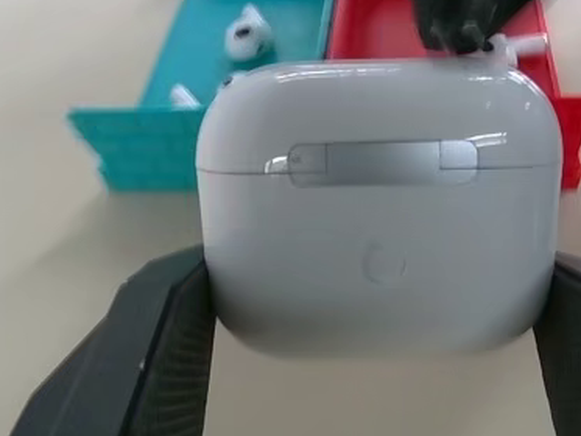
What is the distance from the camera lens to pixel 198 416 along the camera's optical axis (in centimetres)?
8.5

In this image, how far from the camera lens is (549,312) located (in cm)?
9.0

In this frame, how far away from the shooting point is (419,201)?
3.27 inches

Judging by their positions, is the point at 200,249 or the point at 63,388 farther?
the point at 200,249

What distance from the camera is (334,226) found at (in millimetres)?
85

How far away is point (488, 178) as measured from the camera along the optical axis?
0.268 ft

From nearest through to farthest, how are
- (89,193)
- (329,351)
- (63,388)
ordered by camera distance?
(63,388) → (329,351) → (89,193)

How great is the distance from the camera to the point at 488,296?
3.33 inches

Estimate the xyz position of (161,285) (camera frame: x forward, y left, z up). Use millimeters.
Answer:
(84, 17, -9)

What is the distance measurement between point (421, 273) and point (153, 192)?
17.6cm

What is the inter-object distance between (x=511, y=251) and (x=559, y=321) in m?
0.01

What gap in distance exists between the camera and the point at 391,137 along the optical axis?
3.23 inches

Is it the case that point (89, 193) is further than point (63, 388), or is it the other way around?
point (89, 193)

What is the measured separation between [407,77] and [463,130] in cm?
1.0

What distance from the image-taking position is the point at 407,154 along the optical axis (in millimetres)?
82

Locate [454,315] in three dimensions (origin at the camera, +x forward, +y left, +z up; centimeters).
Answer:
(8.6, -2.3, -1.4)

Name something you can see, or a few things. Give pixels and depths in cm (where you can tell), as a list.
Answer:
- white case (380,210): 8.4 cm
- blue tray (226,0)
